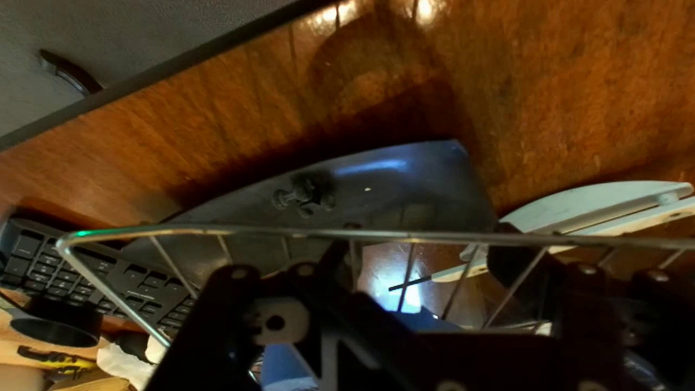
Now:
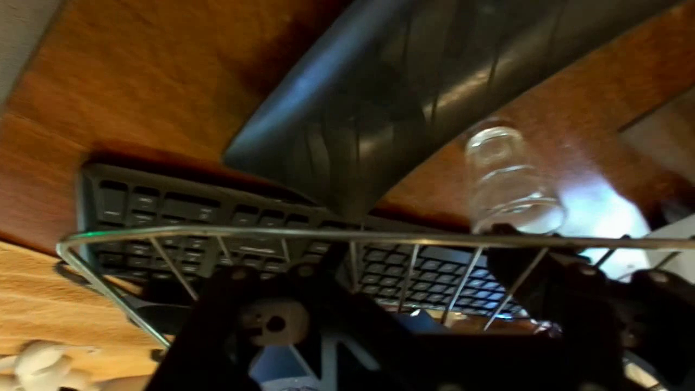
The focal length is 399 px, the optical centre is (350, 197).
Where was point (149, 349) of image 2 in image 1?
[18, 345]
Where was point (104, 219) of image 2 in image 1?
[16, 254]
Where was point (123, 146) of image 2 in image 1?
[49, 209]
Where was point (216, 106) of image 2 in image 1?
[129, 204]
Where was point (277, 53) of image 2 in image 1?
[179, 190]
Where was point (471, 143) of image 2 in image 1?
hidden
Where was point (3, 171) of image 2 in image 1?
out of view
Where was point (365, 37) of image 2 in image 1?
[230, 210]
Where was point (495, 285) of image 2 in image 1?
hidden
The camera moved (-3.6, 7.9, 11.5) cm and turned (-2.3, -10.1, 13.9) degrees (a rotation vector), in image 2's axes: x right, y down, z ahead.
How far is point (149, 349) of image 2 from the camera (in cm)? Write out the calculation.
Same point in image 1: (18, 345)
Lens distortion: small
With the camera's turn undone = (18, 345) rotated by (2.3, 10.1, -13.9) degrees = (162, 370)
Disparity in y = 370 - 349 = 21 px
Pixels from centre = 370 - 197 = 173 px
Depth = (focal length * move down - pixels from centre * move ahead) / disparity = (399 * 7.9 - 173 * 11.5) / 21 = (3152.1 - 1989.5) / 21 = 1162.6 / 21 = 55.4 cm
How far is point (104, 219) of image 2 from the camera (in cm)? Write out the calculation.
Same point in image 1: (16, 254)
Lens distortion: small
With the camera's turn undone = (16, 254) rotated by (2.3, 10.1, -13.9) degrees = (141, 294)
Disparity in y = 294 - 219 = 75 px
Pixels from centre = 294 - 197 = 97 px
Depth = (focal length * move down - pixels from centre * move ahead) / disparity = (399 * 7.9 - 97 * 11.5) / 75 = (3152.1 - 1115.5) / 75 = 2036.6 / 75 = 27.2 cm
